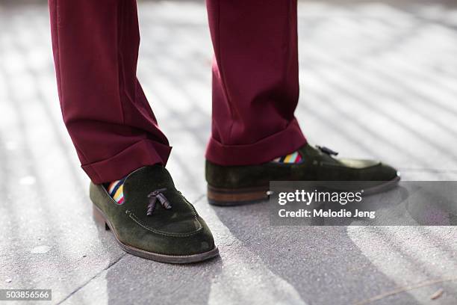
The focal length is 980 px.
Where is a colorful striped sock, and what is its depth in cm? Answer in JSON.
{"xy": [290, 158], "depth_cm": 146.5}
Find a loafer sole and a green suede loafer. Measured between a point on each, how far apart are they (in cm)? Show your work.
Loafer sole: at (263, 190), depth: about 146.7 cm
Green suede loafer: at (304, 171), depth: about 146.3 cm
Difference across the image: about 6.7 cm
Depth difference = 146.7 - 146.3 = 0.4 cm
Total distance = sqrt(difference across the image^2 + depth difference^2) = sqrt(6.7^2 + 0.4^2) = 6.7 cm
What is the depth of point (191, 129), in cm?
181.4
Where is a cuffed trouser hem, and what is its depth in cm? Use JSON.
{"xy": [257, 148], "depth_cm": 144.2}
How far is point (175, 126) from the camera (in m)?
1.83
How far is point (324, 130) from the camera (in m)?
1.78
